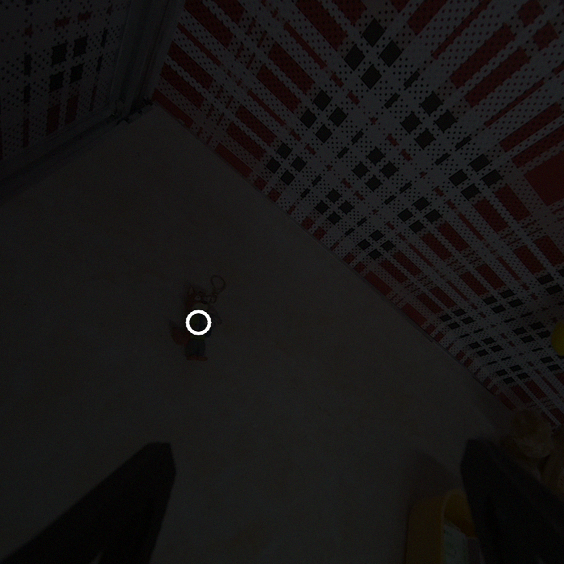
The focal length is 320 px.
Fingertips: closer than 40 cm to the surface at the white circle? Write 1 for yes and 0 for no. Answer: 1
